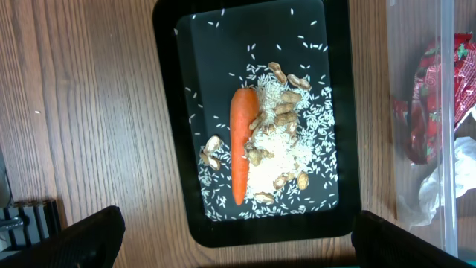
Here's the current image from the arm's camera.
**How big is the gap between the gripper tips and the black tray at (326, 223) in mm?**
239 millimetres from the fingertips.

**Suppose you drive the end effector forward by 100 millimetres. Would you still come up short of the carrot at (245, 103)? (yes/no)**
yes

**Give me the side offset to the carrot, measured from the fingertips. Give it in mm.**
That's 8 millimetres right.

